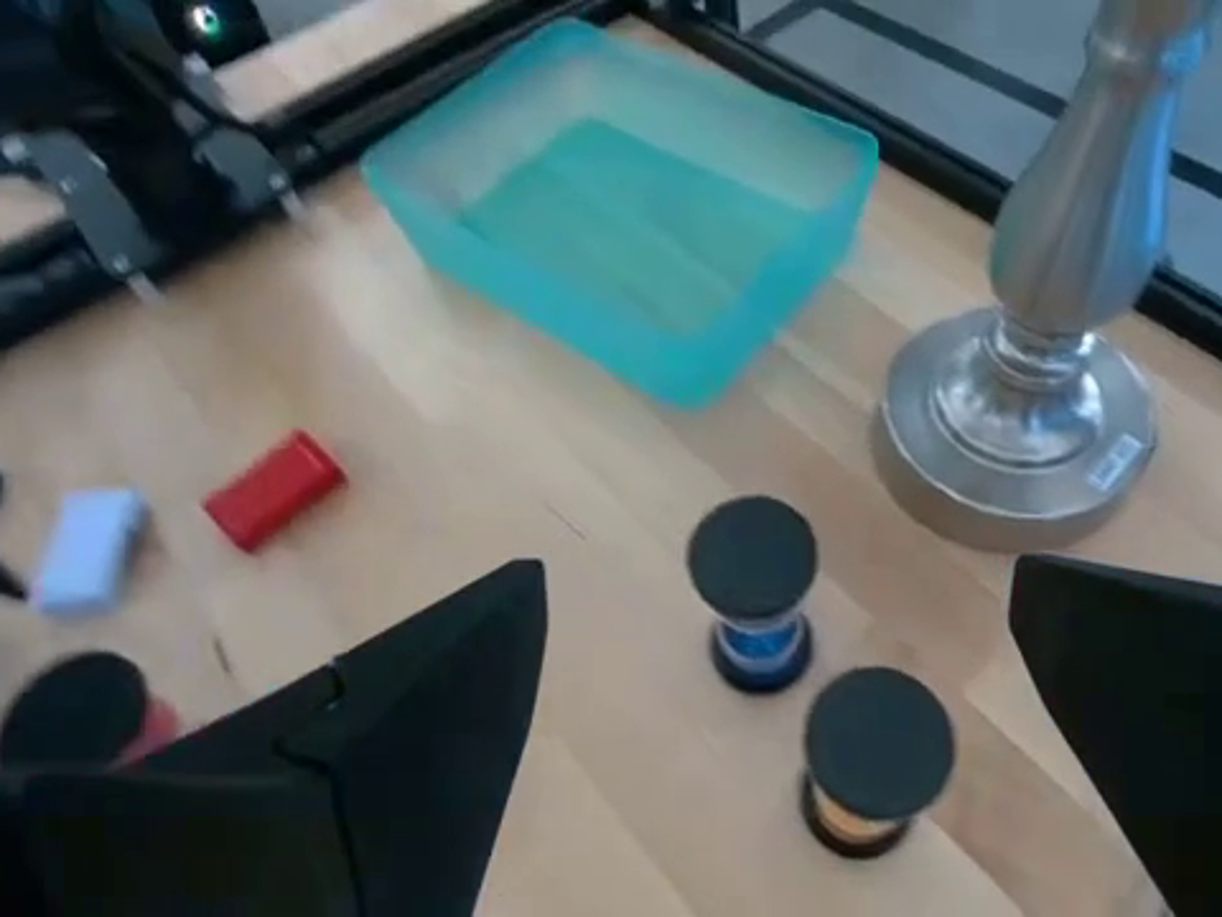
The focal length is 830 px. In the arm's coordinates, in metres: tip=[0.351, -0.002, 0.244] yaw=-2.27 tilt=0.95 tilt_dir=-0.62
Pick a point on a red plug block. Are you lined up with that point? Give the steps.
Red plug block: pixel (294, 475)
Where the gripper would land if lowered vertically: (809, 866)
Gap right in the image ≈ -0.255 m
Gap up in the image ≈ 0.183 m
Image right, in the arm's axes = (cos(yaw), sin(yaw)) = (cos(-2.27), sin(-2.27)) = (-0.644, -0.765)
Image up, in the arm's axes = (-sin(yaw), cos(yaw)) = (0.765, -0.644)
Move = gap right × image right + gap up × image up = -0.255 × (-0.644, -0.765) + 0.183 × (0.765, -0.644) = (0.304, 0.077) m
Target = tip + move = (0.351, -0.002) + (0.304, 0.077) = (0.655, 0.075) m
Length of the move = √(0.304² + 0.077²) = 0.314 m
Lined up (within 0.02 m)? 0.314 ≥ 0.02, so no
